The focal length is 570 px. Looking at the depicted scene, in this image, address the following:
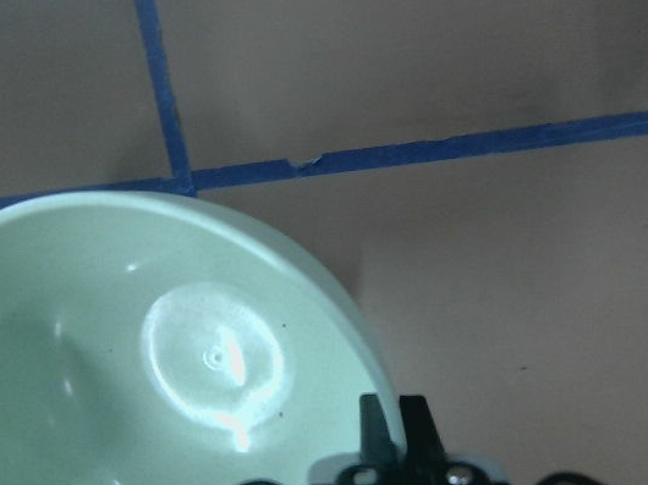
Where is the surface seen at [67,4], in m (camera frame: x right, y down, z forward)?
(-0.120, -0.112, 0.269)

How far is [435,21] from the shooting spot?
236 mm

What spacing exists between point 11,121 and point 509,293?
259 millimetres

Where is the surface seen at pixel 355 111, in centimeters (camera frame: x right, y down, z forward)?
(1.4, -5.9, 25.3)

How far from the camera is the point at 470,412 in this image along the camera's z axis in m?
0.280

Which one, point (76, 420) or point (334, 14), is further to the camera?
point (334, 14)

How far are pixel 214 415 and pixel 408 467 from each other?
10.6cm

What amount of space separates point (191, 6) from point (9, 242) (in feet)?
0.451

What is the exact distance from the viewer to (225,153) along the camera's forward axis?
10.70 inches

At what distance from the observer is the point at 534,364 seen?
10.48 inches

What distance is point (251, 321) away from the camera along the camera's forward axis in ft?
0.684

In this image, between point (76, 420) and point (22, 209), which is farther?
point (76, 420)

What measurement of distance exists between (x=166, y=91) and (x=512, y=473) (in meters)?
0.252

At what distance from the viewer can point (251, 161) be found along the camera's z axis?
27.0 cm

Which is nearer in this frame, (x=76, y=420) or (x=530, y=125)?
(x=76, y=420)

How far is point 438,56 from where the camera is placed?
0.239 meters

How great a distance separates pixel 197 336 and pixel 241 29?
0.449 feet

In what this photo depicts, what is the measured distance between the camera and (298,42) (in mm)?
250

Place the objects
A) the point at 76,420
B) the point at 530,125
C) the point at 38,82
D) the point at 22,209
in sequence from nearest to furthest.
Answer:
1. the point at 22,209
2. the point at 76,420
3. the point at 530,125
4. the point at 38,82

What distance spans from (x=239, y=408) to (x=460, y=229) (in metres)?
0.123

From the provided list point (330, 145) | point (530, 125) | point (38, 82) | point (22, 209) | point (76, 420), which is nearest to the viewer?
point (22, 209)

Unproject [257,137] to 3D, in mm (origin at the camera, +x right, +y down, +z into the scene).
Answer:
(-31, -49, 266)

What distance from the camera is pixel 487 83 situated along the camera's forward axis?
0.780 feet
